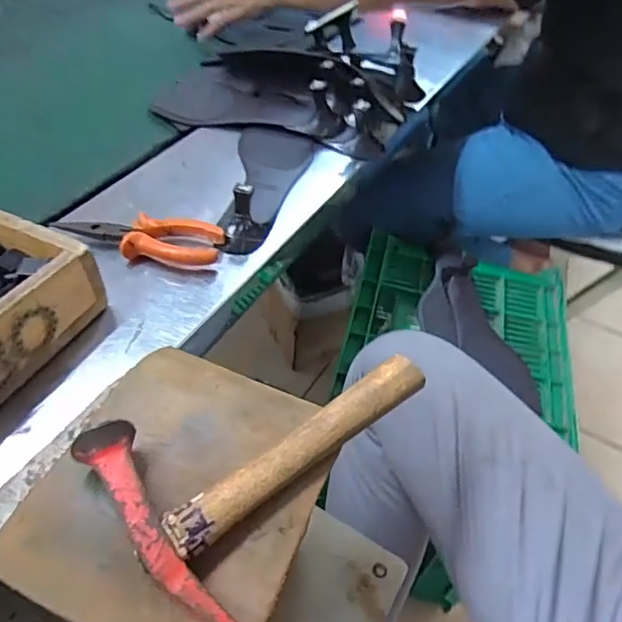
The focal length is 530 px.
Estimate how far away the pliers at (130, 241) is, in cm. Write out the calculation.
Opposite edges: (52, 225), (226, 243)
Real span across the view ≈ 15.7 cm
Span in pixels = √((226 − 52)² + (243 − 225)²) = 175 px
Depth = focal length × real span ÷ span in pixels = 530 × 15.7 ÷ 175 = 47.5 cm
